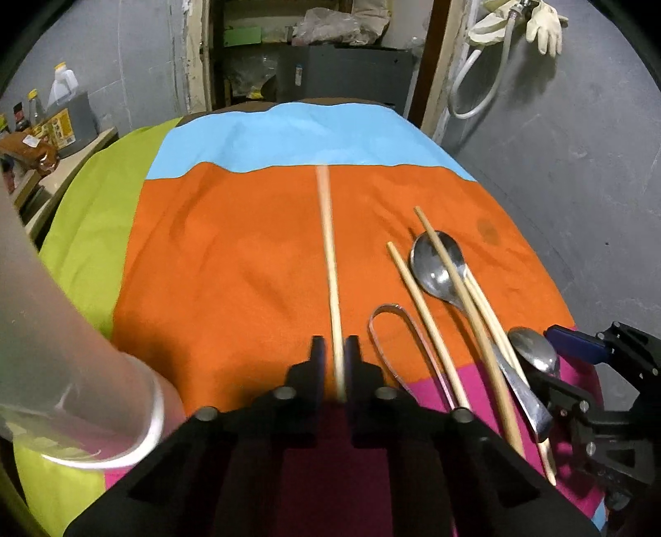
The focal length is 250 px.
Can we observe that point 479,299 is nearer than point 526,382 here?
No

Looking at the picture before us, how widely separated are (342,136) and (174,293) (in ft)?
0.752

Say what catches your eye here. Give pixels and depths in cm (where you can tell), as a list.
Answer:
- single pale wooden chopstick (329, 248): 15.6 cm
- striped cloth-covered table (231, 256): 14.5 cm
- blurred white plastic utensil holder (62, 372)
- large steel spoon (438, 269): 14.5 cm

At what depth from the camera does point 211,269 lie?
0.138 metres

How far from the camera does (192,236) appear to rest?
149 millimetres

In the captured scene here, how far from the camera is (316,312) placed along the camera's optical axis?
13.2cm

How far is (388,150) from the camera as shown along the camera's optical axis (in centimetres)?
24.2

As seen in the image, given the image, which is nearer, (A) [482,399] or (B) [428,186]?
(A) [482,399]

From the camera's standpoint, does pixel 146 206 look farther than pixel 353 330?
Yes

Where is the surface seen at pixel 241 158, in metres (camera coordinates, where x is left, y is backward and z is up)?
(0.085, -0.206, 0.113)

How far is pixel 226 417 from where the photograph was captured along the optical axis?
0.069m

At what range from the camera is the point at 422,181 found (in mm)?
215

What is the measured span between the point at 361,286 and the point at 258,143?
185 mm

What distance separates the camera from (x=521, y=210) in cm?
57.5

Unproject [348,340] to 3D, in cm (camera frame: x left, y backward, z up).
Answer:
(-0.8, -11.5, -2.9)

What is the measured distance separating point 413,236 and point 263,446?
0.523ft

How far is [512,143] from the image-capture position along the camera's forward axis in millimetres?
526

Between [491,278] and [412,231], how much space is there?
0.229 feet
